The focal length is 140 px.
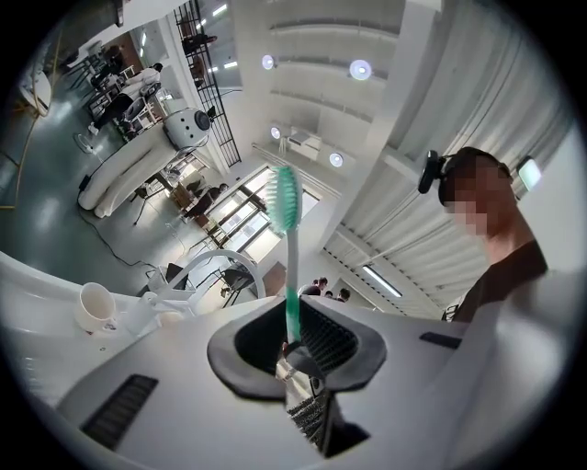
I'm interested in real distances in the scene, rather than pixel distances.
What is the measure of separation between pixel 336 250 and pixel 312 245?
0.983 meters

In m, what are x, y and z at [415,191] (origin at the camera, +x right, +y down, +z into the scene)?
(1.479, -0.509, 1.305)

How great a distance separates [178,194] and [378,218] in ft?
19.650

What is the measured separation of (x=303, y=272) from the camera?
4494mm

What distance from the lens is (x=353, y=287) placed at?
4.411m

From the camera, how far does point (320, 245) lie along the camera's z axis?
418.0 cm

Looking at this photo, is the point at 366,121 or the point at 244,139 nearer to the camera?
the point at 366,121

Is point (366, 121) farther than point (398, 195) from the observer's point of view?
Yes

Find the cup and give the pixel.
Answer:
(95, 304)

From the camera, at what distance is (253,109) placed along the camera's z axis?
4497 mm

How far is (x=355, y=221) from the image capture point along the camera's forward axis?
2580mm

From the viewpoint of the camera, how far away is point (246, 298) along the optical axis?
12.754 feet

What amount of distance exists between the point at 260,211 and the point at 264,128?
4.150 meters

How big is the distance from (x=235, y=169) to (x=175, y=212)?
3271 millimetres

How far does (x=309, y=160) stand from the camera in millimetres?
5682

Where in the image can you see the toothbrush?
(290, 268)

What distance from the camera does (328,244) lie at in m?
4.257

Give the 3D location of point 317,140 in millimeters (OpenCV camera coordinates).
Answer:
(885, -3447, 4376)

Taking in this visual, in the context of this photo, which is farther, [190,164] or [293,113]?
[190,164]
